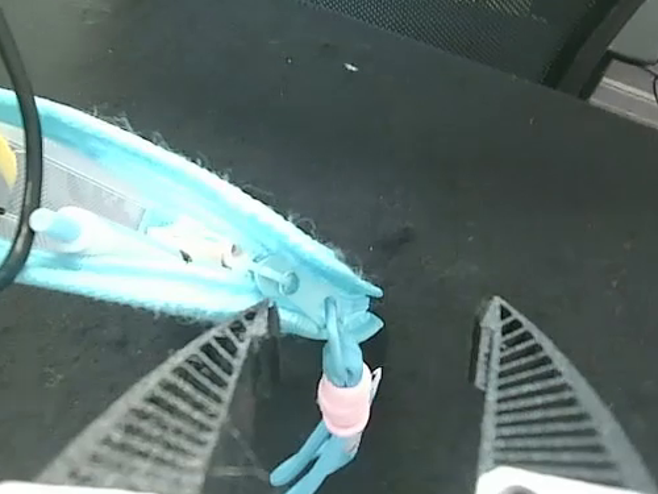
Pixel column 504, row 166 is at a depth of 350 mm.
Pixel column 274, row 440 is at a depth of 279 mm.
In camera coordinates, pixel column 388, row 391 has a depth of 287 mm.
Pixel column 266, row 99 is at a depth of 378 mm.
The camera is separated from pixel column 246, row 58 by 398 mm.
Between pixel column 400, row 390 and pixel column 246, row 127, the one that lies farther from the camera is pixel column 246, row 127.
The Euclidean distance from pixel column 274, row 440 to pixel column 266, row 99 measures 210 mm.
